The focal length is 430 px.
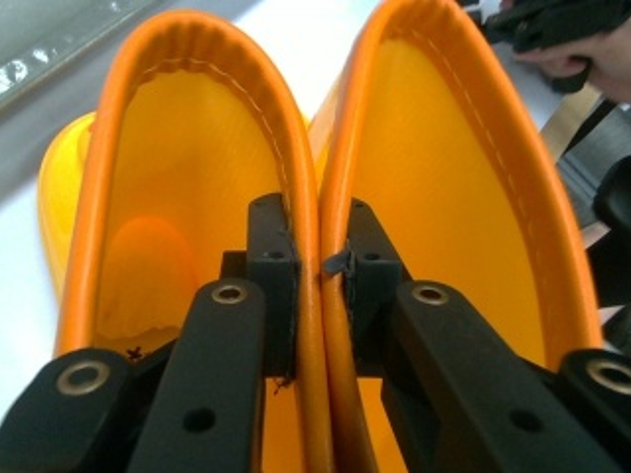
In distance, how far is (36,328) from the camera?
0.709 feet

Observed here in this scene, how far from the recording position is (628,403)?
59mm

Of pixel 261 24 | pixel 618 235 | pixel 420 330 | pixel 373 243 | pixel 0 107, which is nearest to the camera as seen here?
pixel 420 330

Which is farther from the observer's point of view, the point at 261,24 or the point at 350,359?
the point at 261,24

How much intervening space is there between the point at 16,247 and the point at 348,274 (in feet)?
0.712

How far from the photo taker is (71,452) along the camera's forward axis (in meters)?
0.045

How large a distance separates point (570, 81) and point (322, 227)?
0.367m

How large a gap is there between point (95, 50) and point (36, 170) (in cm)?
8.9

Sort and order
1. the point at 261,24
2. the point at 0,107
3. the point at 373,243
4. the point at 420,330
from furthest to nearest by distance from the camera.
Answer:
the point at 261,24, the point at 0,107, the point at 373,243, the point at 420,330

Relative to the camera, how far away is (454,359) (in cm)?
6.3

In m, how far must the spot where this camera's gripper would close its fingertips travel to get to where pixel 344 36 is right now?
0.276

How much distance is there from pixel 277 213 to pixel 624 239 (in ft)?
1.377

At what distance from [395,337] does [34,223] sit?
0.229m

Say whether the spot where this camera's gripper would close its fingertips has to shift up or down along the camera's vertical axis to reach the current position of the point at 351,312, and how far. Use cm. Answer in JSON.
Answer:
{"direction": "down", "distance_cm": 2.0}

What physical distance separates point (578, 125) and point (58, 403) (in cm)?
48.5

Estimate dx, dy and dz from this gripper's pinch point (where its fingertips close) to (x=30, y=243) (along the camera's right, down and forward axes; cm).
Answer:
(-15.4, 0.8, 11.7)

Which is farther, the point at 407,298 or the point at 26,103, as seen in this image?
the point at 26,103

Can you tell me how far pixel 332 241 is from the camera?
96 mm

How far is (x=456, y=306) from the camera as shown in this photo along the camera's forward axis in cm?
7.6

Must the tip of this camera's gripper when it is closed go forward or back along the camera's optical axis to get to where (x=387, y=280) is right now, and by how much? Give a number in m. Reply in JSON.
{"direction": "back", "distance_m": 0.022}

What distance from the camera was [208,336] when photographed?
2.54 inches

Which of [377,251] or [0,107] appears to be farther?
[0,107]

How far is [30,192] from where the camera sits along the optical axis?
23.0cm

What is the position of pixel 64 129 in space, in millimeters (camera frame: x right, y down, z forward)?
(-151, -65, 245)

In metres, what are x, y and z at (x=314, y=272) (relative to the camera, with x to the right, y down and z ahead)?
(0.000, 0.008, 0.092)

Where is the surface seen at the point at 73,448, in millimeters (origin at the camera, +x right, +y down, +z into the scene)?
(-27, 24, 46)

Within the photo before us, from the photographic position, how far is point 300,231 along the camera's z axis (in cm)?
9.7
